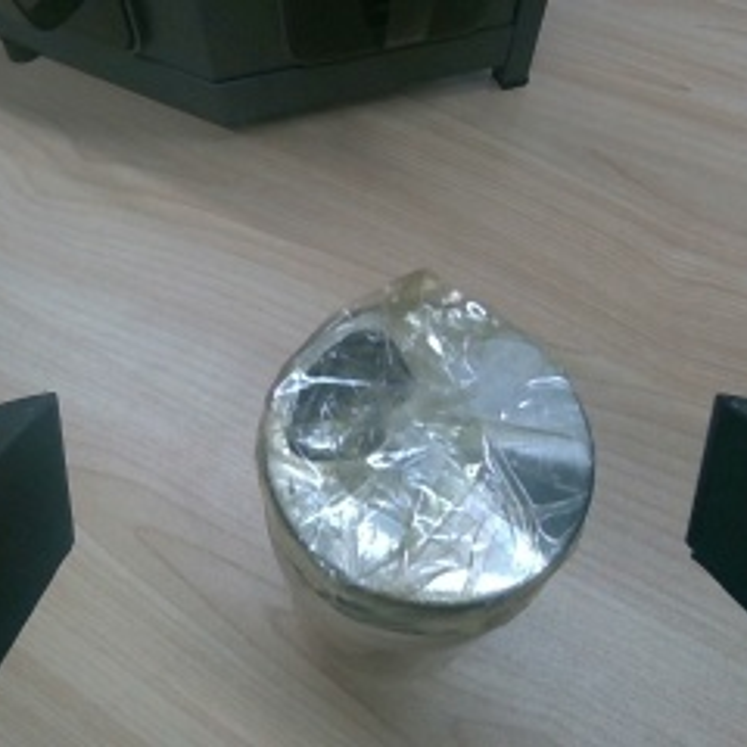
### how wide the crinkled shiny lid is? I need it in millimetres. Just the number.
51

